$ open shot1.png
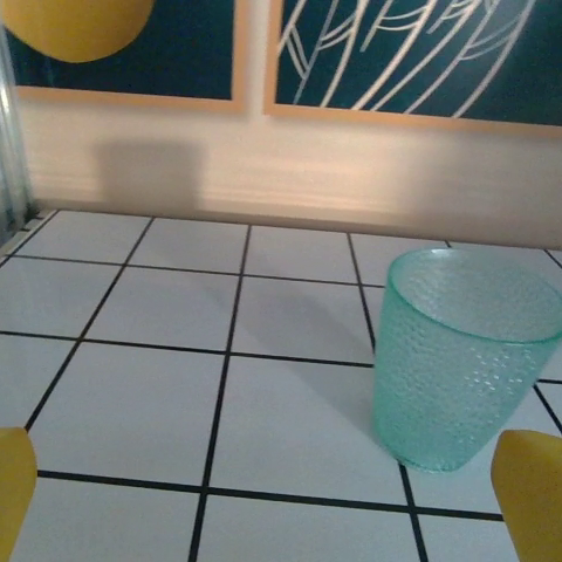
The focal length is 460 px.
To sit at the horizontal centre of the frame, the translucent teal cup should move left.
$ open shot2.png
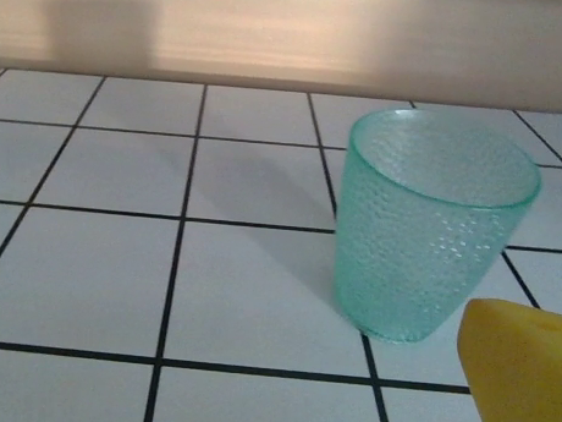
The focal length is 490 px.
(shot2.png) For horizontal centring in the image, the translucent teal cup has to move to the left.
